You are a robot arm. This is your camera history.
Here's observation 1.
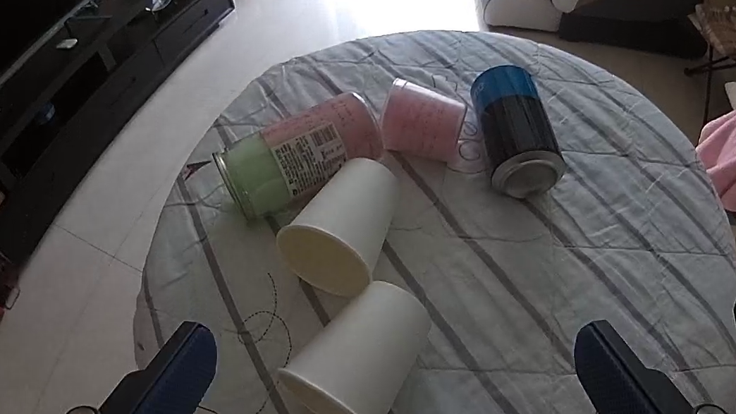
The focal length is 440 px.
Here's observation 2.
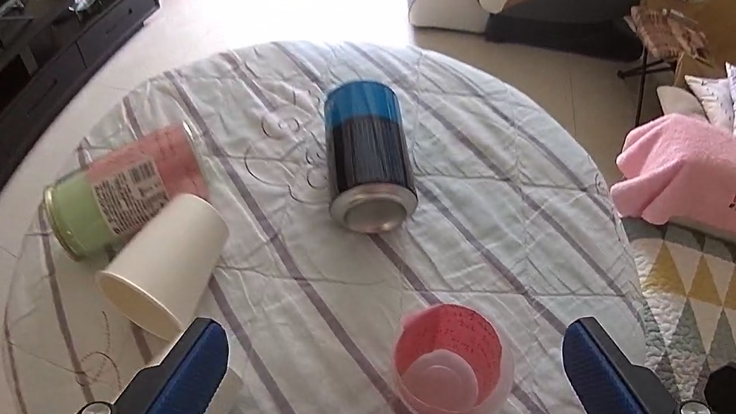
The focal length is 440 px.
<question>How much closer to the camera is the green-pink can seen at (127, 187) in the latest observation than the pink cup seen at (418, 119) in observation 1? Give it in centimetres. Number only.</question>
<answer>8.4</answer>
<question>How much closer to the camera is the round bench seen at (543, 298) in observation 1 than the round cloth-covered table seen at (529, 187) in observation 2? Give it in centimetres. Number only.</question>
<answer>6.3</answer>
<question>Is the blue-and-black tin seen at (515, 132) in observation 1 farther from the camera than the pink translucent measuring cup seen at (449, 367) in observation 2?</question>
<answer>Yes.</answer>
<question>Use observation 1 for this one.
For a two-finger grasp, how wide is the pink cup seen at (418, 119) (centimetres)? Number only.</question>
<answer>6.6</answer>
